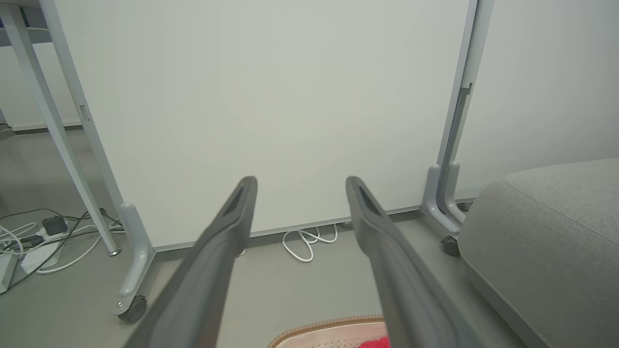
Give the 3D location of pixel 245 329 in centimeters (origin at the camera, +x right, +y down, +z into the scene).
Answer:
(-15.5, 39.3, 55.8)

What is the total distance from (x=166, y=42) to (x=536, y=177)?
84.8 cm

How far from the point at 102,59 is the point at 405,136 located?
79.4cm

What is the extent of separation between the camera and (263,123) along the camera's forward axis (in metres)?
0.62

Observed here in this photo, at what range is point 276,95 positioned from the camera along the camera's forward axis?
0.60m

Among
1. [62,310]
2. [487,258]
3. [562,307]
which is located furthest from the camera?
[62,310]

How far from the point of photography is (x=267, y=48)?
55.1 cm

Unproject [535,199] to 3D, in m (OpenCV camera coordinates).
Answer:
(0.433, 0.064, 0.440)

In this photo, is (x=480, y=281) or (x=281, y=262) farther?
(x=281, y=262)

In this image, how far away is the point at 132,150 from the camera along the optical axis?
0.58 metres

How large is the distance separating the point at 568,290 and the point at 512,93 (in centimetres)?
62.9

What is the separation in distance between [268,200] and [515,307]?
627mm

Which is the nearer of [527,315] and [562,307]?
[562,307]

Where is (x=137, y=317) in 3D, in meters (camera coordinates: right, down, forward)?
(-0.434, 0.378, 0.566)

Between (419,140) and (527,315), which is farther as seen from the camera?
(419,140)

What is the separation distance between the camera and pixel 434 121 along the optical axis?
0.73 m

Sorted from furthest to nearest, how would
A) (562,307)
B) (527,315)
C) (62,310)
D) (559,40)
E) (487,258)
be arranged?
(559,40) → (62,310) → (487,258) → (527,315) → (562,307)

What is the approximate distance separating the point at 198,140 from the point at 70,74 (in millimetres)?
298

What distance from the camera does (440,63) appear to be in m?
0.65

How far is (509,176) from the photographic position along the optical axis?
0.53 meters

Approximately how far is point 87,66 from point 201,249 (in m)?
0.66

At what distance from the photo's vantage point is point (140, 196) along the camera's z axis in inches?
24.90

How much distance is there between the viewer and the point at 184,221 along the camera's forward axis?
2.262ft
